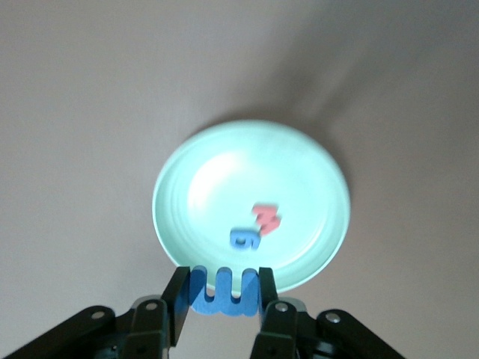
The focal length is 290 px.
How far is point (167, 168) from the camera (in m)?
0.28
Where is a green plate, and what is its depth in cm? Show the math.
Pixel: (314, 169)
Edges: (153, 213), (348, 201)
Size in pixels = sqrt((348 - 153)^2 + (213 - 201)^2) = 195 px
Real size ≈ 19.7 cm
Depth = focal length * real size / size in pixels = 290 * 19.7 / 195 = 29.3 cm
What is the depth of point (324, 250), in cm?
31.3
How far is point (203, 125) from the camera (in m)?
0.29
